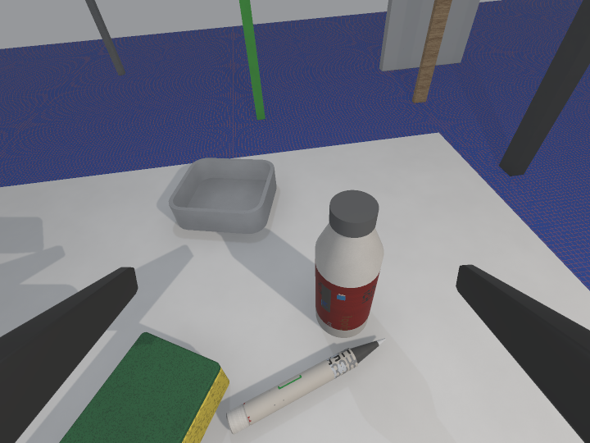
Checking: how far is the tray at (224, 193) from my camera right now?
410 mm
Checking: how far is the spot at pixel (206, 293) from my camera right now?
306 mm
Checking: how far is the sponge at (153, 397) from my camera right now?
206 mm
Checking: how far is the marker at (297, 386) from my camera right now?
227 mm
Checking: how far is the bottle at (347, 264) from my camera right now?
196 mm
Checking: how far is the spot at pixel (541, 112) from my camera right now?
1315 mm
